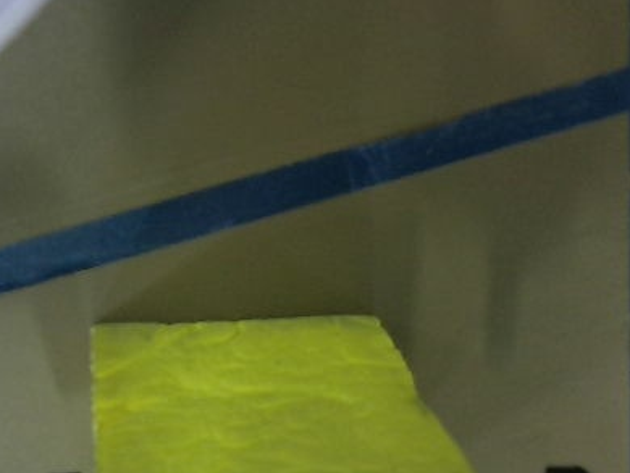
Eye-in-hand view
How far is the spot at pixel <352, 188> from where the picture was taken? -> ~154 millimetres
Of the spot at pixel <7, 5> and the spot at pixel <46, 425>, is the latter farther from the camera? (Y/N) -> Y
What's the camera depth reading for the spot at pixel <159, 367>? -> ~142 millimetres
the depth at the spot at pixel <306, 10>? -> ~136 millimetres
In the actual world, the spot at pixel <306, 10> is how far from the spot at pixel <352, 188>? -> ~37 millimetres
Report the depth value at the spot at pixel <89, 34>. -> ~127 millimetres
